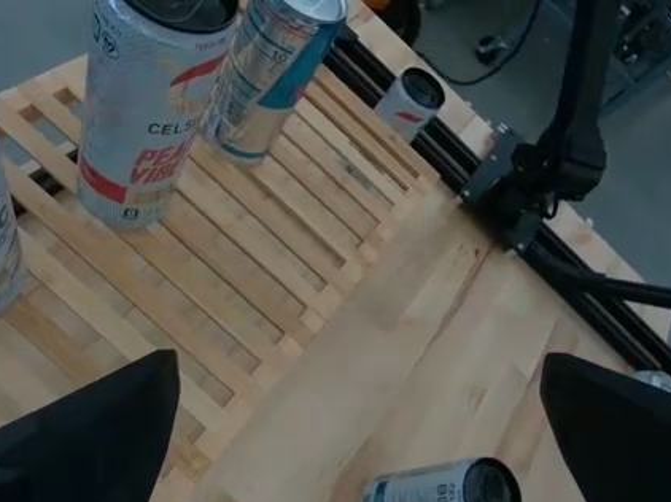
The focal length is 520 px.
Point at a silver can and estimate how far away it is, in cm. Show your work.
Location: (412, 100)
Opposite edges: (393, 84), (430, 119)
Size in pixels = sqrt((430 - 393)^2 + (119 - 84)^2) = 51 px
True size ≈ 5.4 cm
Distance = focal length * true size / size in pixels = 520 * 5.4 / 51 = 55.1 cm
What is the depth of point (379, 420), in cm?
54.4
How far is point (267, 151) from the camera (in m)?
0.376
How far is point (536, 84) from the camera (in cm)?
277.3
